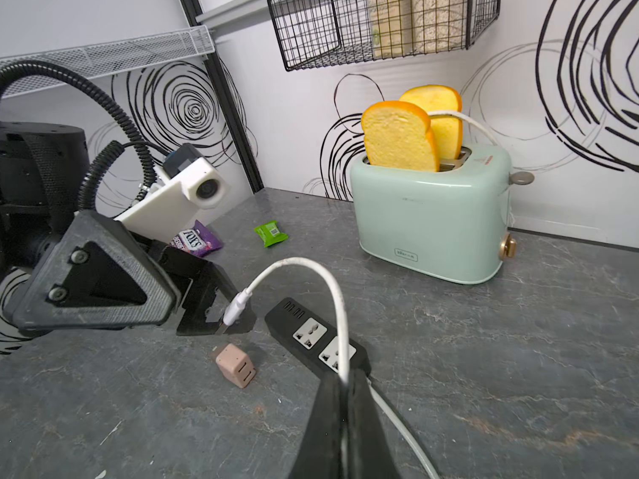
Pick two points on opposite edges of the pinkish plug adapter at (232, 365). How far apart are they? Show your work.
Real span ≈ 3.6 cm
Edge pixels: (223, 375), (245, 353)
Span in the image = √((245 - 223)² + (375 - 353)²) = 31 px
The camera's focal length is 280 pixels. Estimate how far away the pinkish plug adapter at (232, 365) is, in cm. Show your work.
Distance = focal length × real span / span in the image = 280 × 3.6 / 31 = 32.5 cm
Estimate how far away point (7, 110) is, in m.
0.499
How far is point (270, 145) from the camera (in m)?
0.811
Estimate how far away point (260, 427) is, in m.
0.316
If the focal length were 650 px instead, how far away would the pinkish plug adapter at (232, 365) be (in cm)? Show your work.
Distance = focal length × real span / span in the image = 650 × 3.6 / 31 = 75.5 cm
